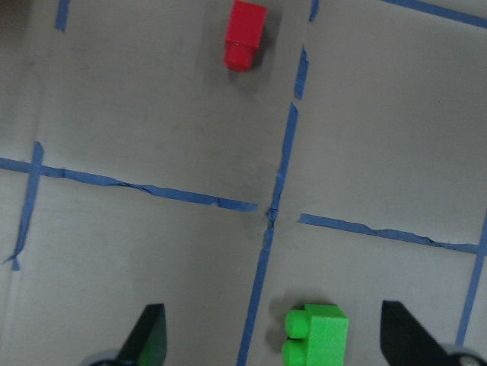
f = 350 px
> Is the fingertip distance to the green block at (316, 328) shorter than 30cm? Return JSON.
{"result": true}
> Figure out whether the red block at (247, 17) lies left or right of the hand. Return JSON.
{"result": "left"}
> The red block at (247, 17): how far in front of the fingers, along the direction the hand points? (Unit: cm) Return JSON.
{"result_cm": 18.0}
